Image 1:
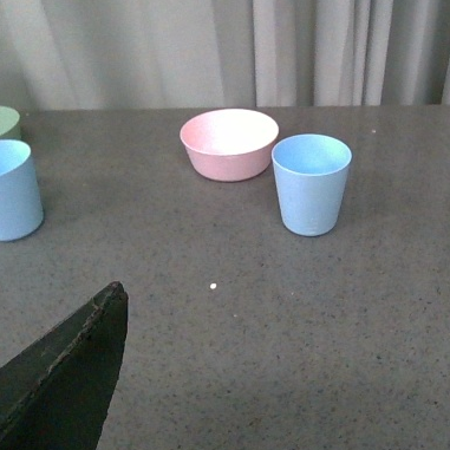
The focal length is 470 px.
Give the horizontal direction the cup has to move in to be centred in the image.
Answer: left
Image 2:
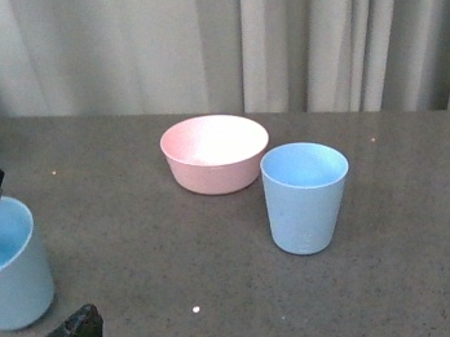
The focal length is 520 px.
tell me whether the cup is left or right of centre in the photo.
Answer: right
